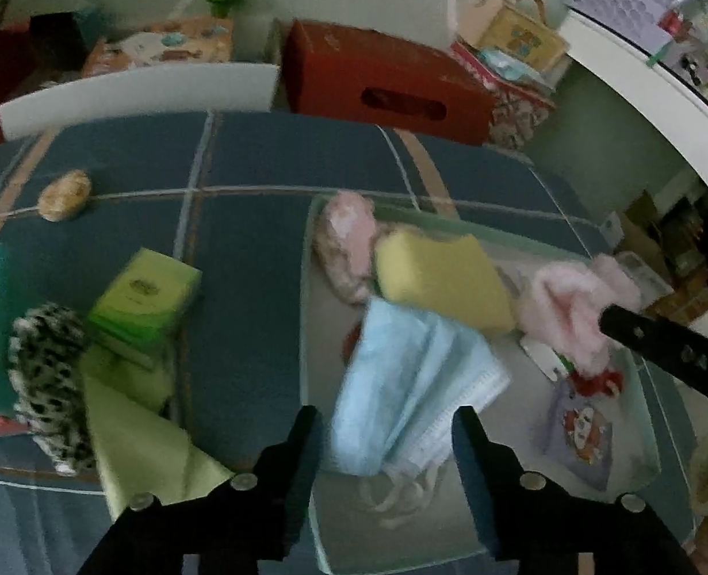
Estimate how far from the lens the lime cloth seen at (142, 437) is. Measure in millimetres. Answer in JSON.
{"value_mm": 130}
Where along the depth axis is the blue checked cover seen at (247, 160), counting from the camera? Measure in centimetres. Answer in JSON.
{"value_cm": 29.6}
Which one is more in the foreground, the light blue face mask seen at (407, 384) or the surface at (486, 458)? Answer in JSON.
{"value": "surface at (486, 458)"}
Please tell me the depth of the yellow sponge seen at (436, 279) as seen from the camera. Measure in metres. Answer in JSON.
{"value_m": 0.193}
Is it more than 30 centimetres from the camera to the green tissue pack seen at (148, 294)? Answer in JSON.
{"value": false}
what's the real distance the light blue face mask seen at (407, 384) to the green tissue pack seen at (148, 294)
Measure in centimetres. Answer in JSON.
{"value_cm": 14.7}
